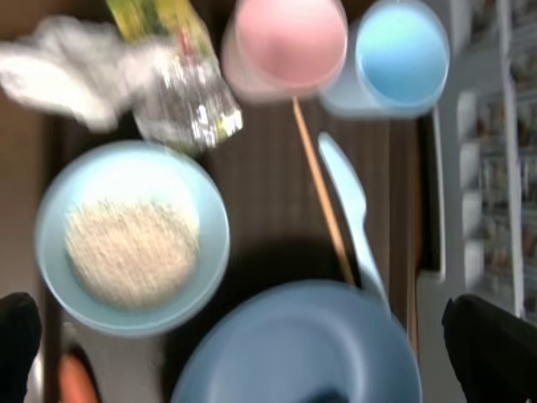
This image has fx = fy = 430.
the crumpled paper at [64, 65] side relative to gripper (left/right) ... left
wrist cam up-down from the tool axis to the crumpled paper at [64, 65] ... 0.6 cm up
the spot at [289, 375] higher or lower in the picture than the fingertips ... lower
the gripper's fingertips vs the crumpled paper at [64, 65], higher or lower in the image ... lower
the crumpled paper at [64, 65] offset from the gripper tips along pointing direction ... 21.5 cm
